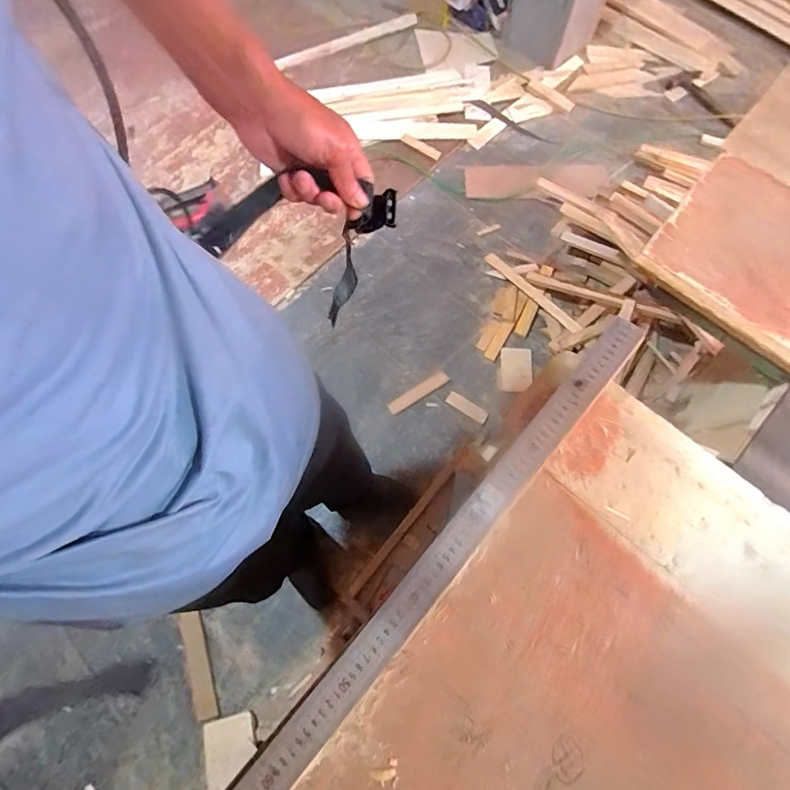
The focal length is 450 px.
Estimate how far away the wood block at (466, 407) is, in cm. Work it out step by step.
Edge pixels: (447, 395), (486, 420)
True span ≈ 14.3 cm
Span in the image = √((486 − 447)² + (420 − 395)²) = 46 px
Depth = focal length × true span ÷ span in the image = 450 × 14.3 ÷ 46 = 139.9 cm
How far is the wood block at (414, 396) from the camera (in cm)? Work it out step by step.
Edge pixels: (389, 411), (446, 374)
True span ≈ 21.6 cm
Span in the image = √((446 − 389)² + (411 − 374)²) = 68 px
Depth = focal length × true span ÷ span in the image = 450 × 21.6 ÷ 68 = 142.9 cm
